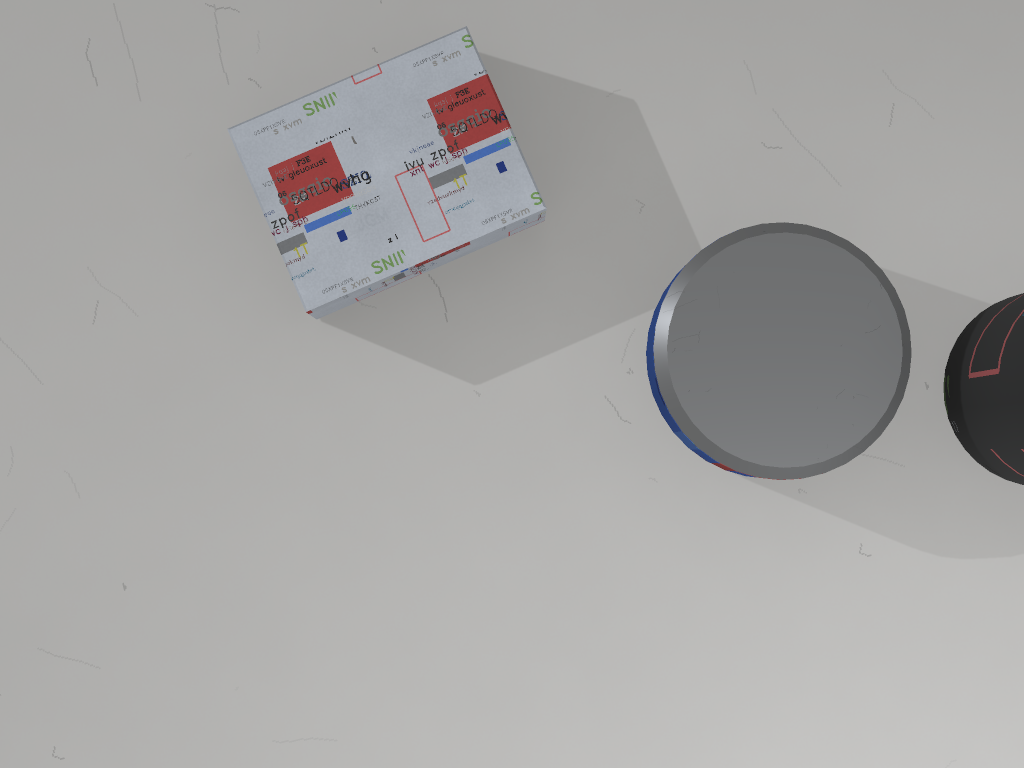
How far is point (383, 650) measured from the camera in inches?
20.29

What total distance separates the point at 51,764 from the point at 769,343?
285 millimetres

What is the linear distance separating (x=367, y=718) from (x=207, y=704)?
56 mm

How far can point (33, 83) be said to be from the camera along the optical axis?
524 mm

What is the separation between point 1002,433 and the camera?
463 millimetres

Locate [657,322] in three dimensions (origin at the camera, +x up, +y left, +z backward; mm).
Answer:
(20, -48, -489)

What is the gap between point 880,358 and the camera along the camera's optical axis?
48.5 cm

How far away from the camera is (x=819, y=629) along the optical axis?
1.692ft

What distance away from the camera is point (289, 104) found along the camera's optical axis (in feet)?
1.621

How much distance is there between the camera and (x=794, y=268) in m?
0.486

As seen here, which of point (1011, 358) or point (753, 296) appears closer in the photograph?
point (1011, 358)

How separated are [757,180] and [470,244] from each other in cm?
10.6

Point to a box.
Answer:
(388, 173)

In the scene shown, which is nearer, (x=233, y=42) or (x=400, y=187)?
(x=400, y=187)

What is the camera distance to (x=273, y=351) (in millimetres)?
520

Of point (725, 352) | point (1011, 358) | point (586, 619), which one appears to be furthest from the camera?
point (586, 619)

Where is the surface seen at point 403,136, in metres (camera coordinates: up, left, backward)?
(0.082, 0.036, -0.494)

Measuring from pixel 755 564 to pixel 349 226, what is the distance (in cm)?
18.2
